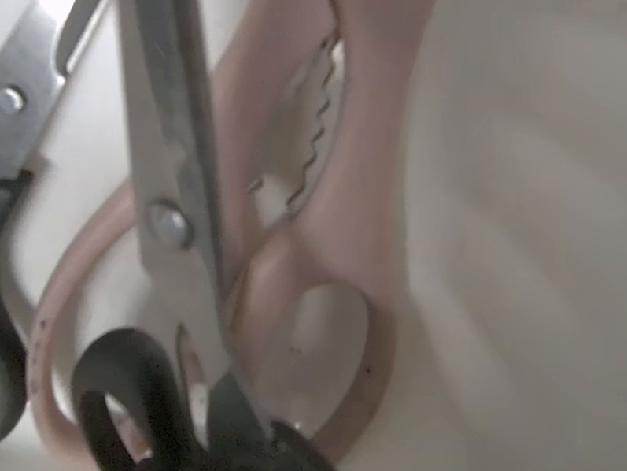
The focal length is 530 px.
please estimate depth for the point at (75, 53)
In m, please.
0.083
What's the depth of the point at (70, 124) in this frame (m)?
0.090
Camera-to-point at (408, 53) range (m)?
0.086
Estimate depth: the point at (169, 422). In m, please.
0.093
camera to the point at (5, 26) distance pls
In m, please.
0.078
